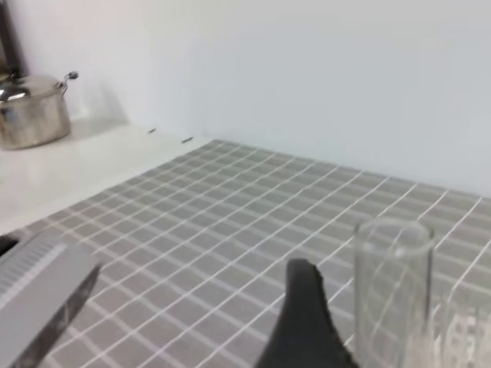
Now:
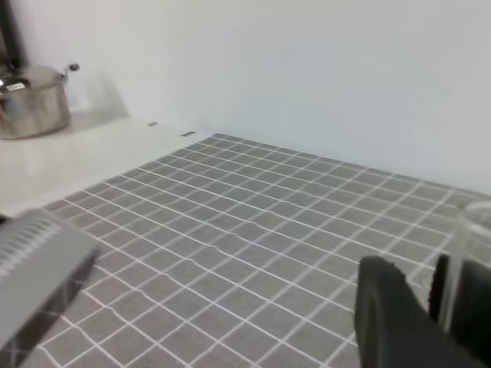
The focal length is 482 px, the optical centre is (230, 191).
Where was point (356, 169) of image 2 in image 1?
[353, 172]
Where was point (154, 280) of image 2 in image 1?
[155, 288]
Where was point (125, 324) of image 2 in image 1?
[127, 334]
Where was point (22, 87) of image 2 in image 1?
[22, 96]
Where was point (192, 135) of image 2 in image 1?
[192, 141]
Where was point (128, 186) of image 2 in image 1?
[130, 194]
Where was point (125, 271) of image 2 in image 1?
[127, 280]
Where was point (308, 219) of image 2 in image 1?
[306, 223]
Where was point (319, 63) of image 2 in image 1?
[314, 68]
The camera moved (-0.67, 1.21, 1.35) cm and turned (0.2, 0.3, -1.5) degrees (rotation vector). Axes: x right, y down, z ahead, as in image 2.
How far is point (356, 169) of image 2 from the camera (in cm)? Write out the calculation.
Match in image 1: (353, 172)
Lens distortion: small
Without the rotation = (353, 172) rotated by (-0.2, -0.3, 1.5) degrees = (351, 177)
Disparity in y = 177 - 169 = 8 px, too small to triangulate
Estimated depth ≈ 80.9 cm
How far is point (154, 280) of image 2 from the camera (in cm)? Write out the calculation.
Match in image 1: (155, 288)
Lens distortion: small
Without the rotation = (155, 288) rotated by (-0.2, -0.3, 1.5) degrees = (150, 288)
Disparity in y = 288 - 280 = 8 px, too small to triangulate
Estimated depth ≈ 57.1 cm
